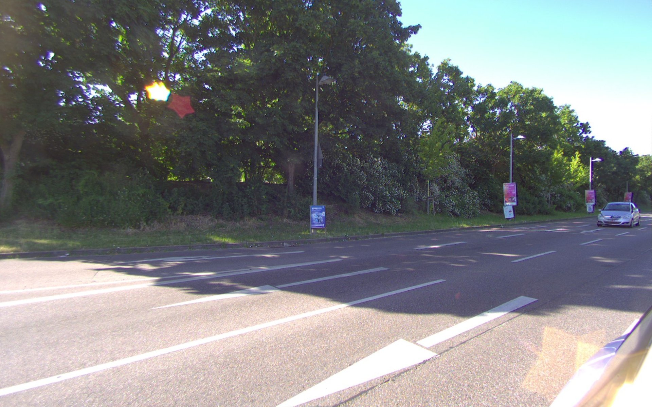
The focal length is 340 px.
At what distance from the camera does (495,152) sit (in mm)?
33662

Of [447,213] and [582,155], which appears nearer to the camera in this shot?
[447,213]

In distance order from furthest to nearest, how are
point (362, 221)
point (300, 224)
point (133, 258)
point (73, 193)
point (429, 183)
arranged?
1. point (429, 183)
2. point (362, 221)
3. point (300, 224)
4. point (73, 193)
5. point (133, 258)

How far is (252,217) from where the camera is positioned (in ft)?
48.8

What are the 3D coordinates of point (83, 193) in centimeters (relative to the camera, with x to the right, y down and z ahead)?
(-863, -20, 1218)

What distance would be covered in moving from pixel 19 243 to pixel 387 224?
47.7 ft

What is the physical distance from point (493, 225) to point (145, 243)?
1928 centimetres

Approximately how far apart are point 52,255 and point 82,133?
7.80 metres

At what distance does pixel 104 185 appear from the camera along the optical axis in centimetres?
1255

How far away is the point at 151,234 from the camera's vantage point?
11559mm

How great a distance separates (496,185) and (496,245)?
1988 cm

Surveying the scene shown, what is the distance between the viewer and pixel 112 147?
47.8ft

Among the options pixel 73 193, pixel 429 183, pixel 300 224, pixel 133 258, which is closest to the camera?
pixel 133 258

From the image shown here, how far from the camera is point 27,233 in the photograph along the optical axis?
1028 centimetres

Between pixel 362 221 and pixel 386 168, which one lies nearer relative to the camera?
pixel 362 221

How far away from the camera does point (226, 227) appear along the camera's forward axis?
13.5 metres

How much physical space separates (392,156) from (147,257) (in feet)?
61.6

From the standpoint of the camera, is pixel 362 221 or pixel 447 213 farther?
pixel 447 213

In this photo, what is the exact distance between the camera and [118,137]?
49.2 ft

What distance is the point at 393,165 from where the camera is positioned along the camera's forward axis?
926 inches

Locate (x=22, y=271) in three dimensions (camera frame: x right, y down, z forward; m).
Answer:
(-6.06, 1.41, 6.82)

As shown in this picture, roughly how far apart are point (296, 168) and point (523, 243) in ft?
39.7

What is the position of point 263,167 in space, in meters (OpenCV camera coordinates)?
(-3.60, -1.91, 20.67)
